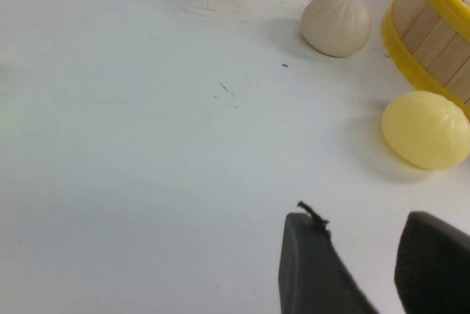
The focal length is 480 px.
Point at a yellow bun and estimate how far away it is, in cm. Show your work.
Position in the image: (427, 130)
Endpoints: (407, 162), (446, 99)
Size in the image = √((446 − 407)² + (162 − 99)²) = 74 px
Real size ≈ 4.4 cm
Depth = focal length × real size / size in the image = 480 × 4.4 / 74 = 28.5 cm
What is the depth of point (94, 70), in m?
0.30
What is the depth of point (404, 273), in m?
0.11
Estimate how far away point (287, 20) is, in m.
0.39
